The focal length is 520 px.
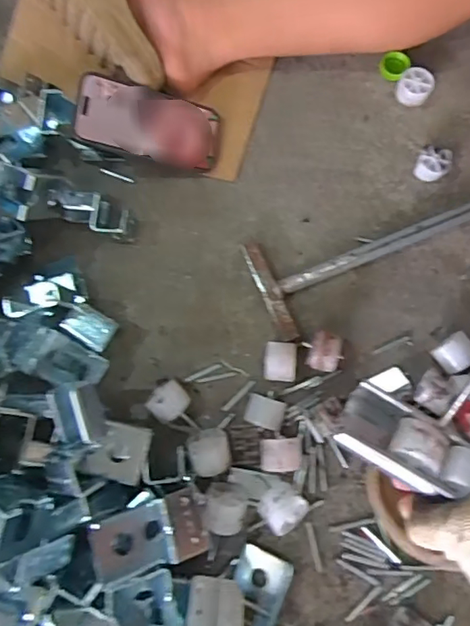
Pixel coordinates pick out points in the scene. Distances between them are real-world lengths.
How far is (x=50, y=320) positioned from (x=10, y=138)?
20.1cm

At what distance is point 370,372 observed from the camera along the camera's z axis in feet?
1.67

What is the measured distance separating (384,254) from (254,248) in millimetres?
128

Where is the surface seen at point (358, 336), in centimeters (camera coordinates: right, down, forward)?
(12.1, 1.9, 51.5)

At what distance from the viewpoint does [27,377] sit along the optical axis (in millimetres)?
510

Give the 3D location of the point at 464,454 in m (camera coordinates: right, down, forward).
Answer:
(0.155, 0.092, 0.371)

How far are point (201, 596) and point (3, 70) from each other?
0.56 m

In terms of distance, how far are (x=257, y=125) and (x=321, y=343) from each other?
0.25 metres

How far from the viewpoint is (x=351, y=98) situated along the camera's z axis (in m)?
0.55

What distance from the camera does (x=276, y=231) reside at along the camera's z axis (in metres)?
0.54

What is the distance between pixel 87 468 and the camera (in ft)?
1.53

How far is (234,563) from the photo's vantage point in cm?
50.1

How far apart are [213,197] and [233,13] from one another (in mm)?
195

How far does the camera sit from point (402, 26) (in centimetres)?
48.2

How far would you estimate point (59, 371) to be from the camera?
1.715ft

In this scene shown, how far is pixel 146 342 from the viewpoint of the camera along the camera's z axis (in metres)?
0.53

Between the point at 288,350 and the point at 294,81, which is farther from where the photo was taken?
the point at 294,81

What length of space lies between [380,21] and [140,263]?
13.63 inches

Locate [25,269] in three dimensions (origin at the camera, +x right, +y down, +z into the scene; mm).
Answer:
(-212, -48, 539)

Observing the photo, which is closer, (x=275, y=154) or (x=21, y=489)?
(x=21, y=489)

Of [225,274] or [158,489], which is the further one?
[225,274]
